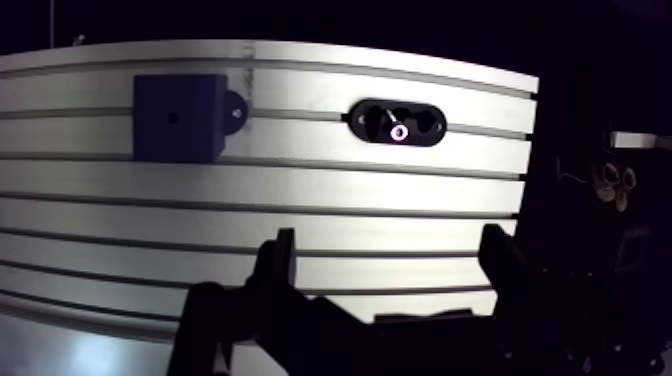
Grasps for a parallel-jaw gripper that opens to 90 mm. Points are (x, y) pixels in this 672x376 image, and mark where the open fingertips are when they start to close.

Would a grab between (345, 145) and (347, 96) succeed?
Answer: No

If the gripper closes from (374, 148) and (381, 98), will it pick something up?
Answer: Yes

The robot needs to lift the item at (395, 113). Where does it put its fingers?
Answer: [[376, 160], [388, 86]]

